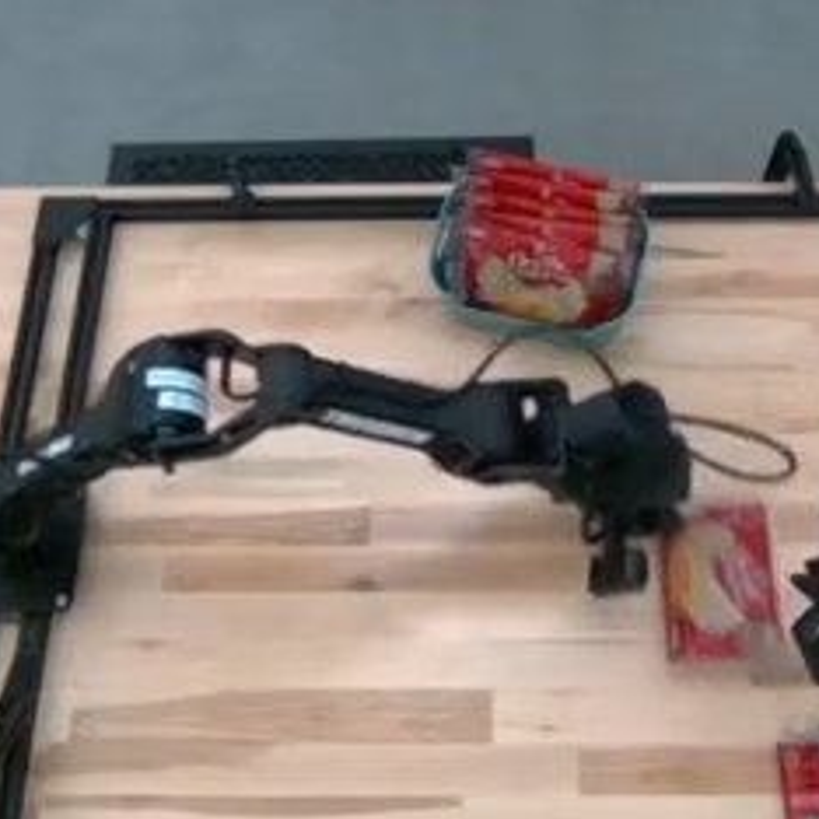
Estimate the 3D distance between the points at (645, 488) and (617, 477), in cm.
2.7
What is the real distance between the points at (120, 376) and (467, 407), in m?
0.25
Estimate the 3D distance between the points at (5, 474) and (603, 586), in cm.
49.8
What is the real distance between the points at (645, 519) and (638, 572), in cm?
5.7
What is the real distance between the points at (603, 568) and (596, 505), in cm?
5.4
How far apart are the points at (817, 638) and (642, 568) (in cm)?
19.6
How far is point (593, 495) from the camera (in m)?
0.95
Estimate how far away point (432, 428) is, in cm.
82.8
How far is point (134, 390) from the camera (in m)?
0.76
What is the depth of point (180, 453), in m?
0.76
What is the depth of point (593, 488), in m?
0.94
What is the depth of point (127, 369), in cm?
78.3
